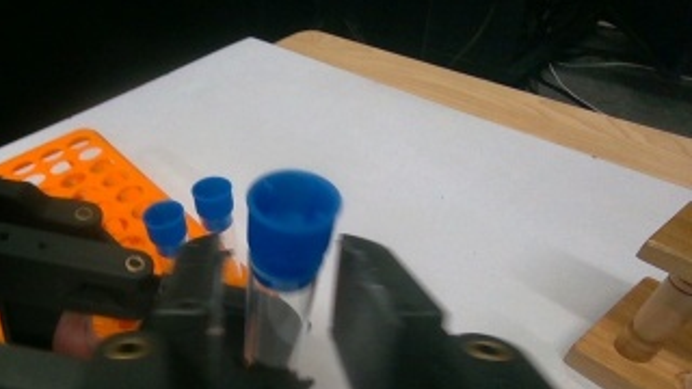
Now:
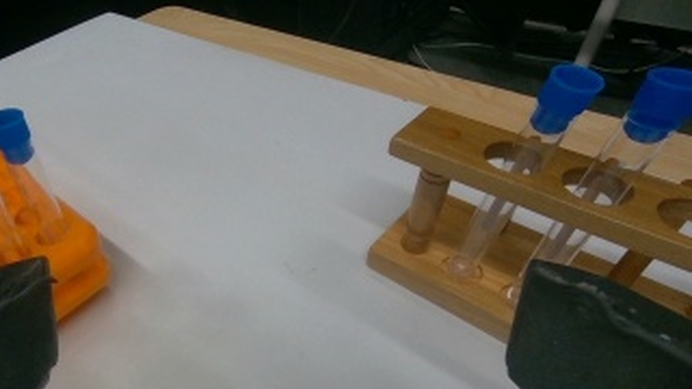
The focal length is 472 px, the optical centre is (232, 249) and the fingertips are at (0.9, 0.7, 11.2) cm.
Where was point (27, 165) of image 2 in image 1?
[223, 234]
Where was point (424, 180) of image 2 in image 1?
[677, 289]
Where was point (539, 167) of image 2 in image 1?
out of view
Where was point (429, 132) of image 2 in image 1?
[689, 236]
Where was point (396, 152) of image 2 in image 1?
[646, 255]
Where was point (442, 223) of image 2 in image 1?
[682, 334]
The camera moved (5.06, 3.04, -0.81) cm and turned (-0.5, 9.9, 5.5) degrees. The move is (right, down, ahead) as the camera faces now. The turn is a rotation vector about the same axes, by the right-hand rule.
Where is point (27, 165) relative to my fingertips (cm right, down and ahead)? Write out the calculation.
Same point in image 1: (223, 234)
Lens distortion: small
With the camera's turn undone = (223, 234) rotated by (0.5, -9.9, -5.5) degrees = (139, 234)
Disparity in x = 139 - 27 = 112 px
Pixels from centre = 139 - 232 = -93 px
Depth = (focal length * move right - pixels from centre * move ahead) / disparity = (472 * 5.06 - (-93) * (-0.81)) / 112 = (2388.32 - 75.33) / 112 = 2312.99 / 112 = 20.7 cm
Right of the camera = (x - centre x) * depth / focal length = (27 - 232) * 20.7 / 472 = -9.0 cm
Down from the camera = (y - centre y) * depth / focal length = (165 - 249) * 20.7 / 472 = -3.7 cm
Offset = (right, down, depth) - fingertips = (-9.0, -3.7, 20.7) - (0.9, 0.7, 11.2) = (-9.9, -4.4, 9.5) cm
Between the fingers? no
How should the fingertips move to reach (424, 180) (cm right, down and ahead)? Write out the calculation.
Same point in image 1: (677, 289)
Lens distortion: small
With the camera's turn undone = (677, 289) rotated by (0.5, -9.9, -5.5) degrees = (545, 246)
Disparity in x = 545 - 424 = 121 px
Pixels from centre = 545 - 232 = 313 px
Depth = (focal length * move right - pixels from centre * move ahead) / disparity = (472 * 5.06 - 313 * (-0.81)) / 121 = (2388.32 - (-253.53)) / 121 = 2641.85 / 121 = 21.8 cm
Right of the camera = (x - centre x) * depth / focal length = (424 - 232) * 21.8 / 472 = 8.9 cm
Down from the camera = (y - centre y) * depth / focal length = (180 - 249) * 21.8 / 472 = -3.2 cm
Offset = (right, down, depth) - fingertips = (8.9, -3.2, 21.8) - (0.9, 0.7, 11.2) = (8.0, -3.9, 10.6) cm
Between the fingers? no
